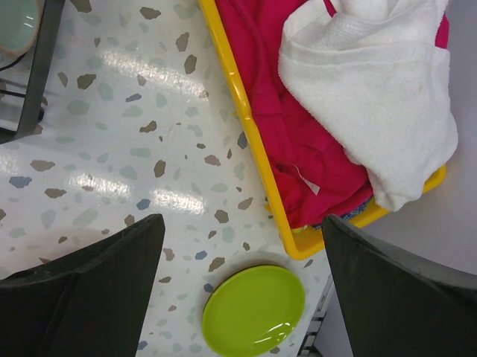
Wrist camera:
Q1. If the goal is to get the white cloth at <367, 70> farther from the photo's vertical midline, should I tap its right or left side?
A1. left

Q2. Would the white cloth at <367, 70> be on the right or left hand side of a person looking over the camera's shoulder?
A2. right

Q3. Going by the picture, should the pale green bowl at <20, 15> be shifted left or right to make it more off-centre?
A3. left

